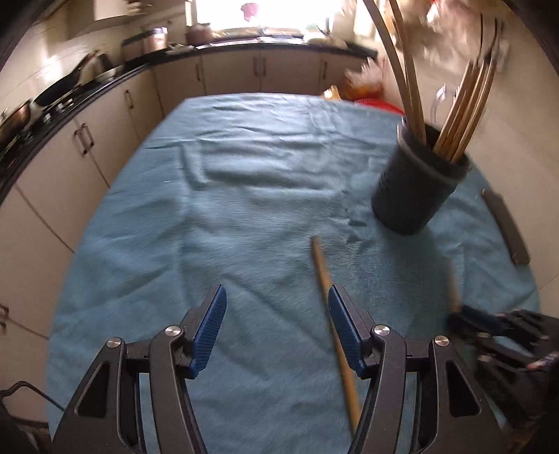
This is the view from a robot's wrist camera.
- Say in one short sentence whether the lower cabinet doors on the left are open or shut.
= The lower cabinet doors on the left are shut.
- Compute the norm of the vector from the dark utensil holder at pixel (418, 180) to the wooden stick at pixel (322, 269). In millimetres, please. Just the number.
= 115
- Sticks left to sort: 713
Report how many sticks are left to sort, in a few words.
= 713 sticks
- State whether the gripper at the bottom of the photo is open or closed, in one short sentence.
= The gripper is open.
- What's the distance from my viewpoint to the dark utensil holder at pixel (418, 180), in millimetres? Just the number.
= 152
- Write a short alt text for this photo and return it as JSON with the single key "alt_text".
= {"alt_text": "A robot gripper reaches over a table with a blue cover, where a wooden stick lies near a dark holder full of sticks in a kitchen."}
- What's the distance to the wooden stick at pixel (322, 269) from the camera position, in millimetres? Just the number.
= 177
